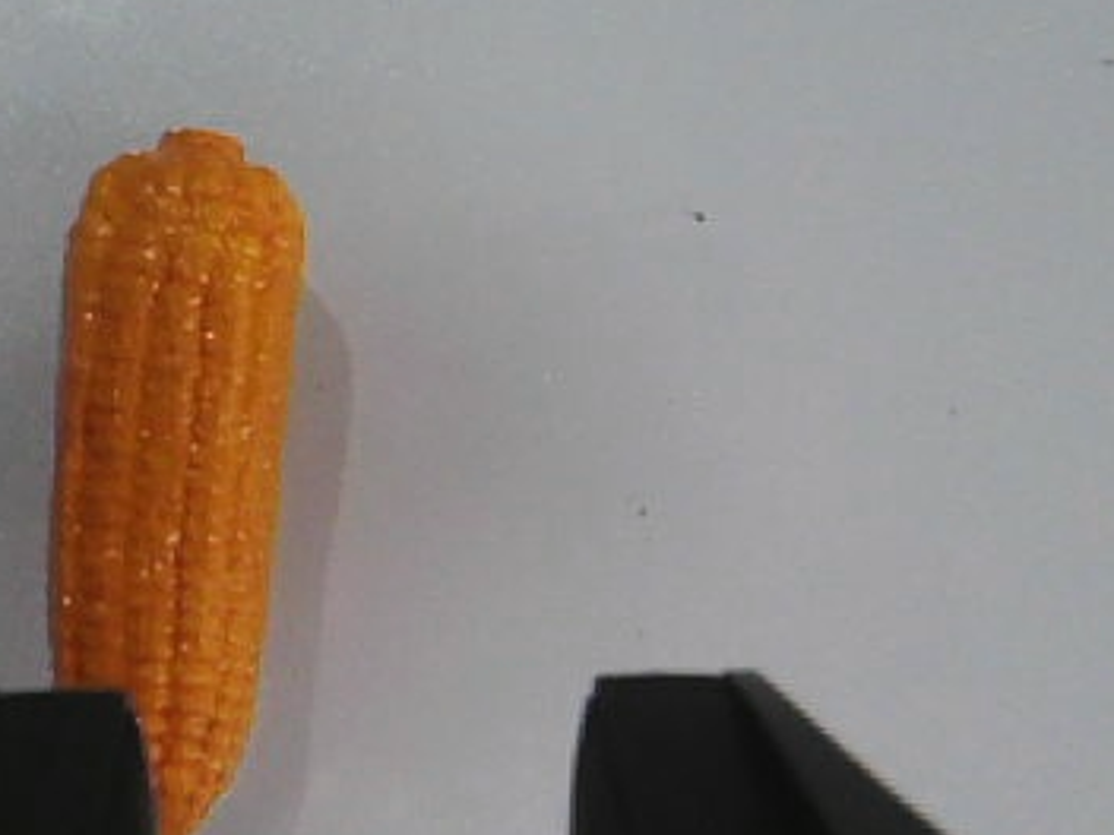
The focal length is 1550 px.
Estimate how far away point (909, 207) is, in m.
0.334
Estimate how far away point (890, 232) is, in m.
0.334
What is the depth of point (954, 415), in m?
0.325
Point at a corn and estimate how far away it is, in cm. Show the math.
Pixel: (166, 469)
Endpoints: (56, 488), (284, 499)
Apparent size = sqrt((284 - 56)**2 + (499 - 488)**2) = 228 px
True size ~ 4.4 cm
Distance = focal length * true size / apparent size = 1550 * 4.4 / 228 = 29.9 cm
